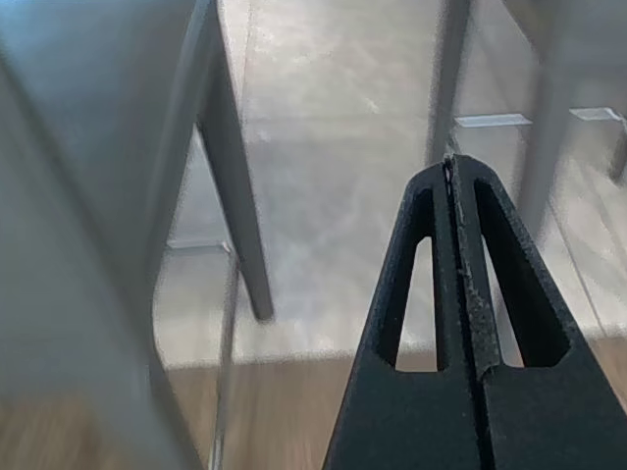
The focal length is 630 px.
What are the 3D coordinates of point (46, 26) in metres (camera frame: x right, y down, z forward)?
(-0.236, -0.188, 0.594)

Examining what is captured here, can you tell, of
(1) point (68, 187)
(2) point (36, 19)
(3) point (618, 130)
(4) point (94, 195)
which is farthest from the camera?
(3) point (618, 130)

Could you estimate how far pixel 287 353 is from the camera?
1021 millimetres

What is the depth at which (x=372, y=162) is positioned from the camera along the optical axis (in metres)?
1.318

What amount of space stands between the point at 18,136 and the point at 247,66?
4.582ft

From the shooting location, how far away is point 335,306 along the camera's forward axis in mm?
1076

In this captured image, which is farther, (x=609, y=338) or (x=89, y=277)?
(x=609, y=338)

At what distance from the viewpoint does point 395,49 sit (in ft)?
5.283

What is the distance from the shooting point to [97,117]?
1.612 feet

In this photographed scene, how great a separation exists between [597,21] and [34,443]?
902 mm

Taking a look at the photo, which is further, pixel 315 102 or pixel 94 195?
pixel 315 102

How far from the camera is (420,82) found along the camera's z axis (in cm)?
150.4

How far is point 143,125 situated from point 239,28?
132.2 cm

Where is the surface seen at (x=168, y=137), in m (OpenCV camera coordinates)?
(-0.102, -0.070, 0.469)

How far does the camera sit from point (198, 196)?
1.277 metres

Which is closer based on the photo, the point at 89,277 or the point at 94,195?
the point at 89,277

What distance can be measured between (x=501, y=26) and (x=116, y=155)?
147.4 cm

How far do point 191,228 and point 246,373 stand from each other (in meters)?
0.336

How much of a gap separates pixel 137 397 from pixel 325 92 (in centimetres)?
118.3

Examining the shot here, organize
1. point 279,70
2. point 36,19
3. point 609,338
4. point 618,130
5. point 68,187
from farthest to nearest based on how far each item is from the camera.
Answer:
point 279,70, point 618,130, point 609,338, point 36,19, point 68,187

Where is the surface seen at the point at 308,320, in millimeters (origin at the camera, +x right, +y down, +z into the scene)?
(-4, 139, 1061)

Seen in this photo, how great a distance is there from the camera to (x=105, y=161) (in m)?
0.457

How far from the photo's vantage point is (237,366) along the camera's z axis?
1.013 m
